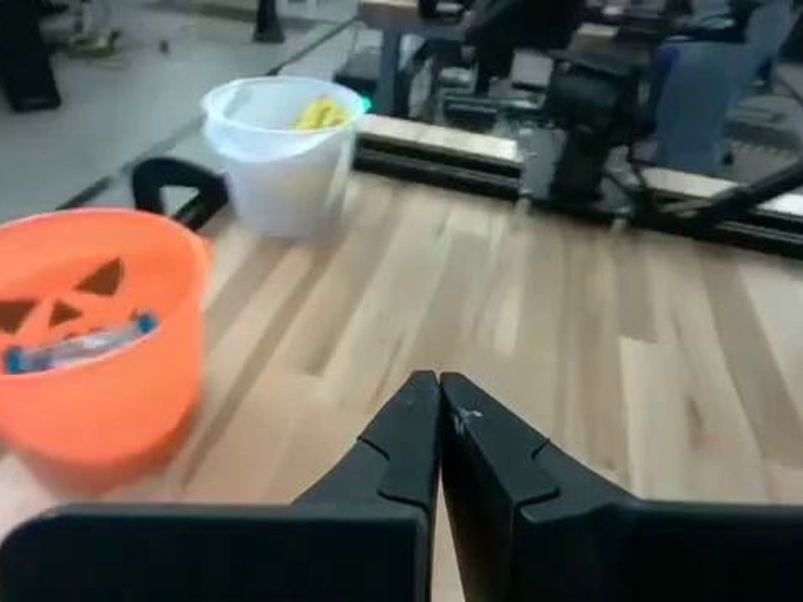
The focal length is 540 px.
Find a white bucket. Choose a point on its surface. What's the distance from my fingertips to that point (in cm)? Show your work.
Where the fingertips would meet: pixel (443, 400), depth ≈ 11.0 cm
White bucket: pixel (283, 166), depth ≈ 47.4 cm
Ahead = object depth − fingertip depth = 47.4 − 11.0 = 36.4 cm
Right of the fingertips ≈ -10.6 cm
Down from the fingertips ≈ -14.1 cm
Total distance = √(ahead² + right² + down²) = √(36.4² + (-10.6)² + (-14.1)²) = 40.4 cm
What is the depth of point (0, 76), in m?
2.685
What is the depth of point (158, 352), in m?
0.271
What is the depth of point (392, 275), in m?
0.507
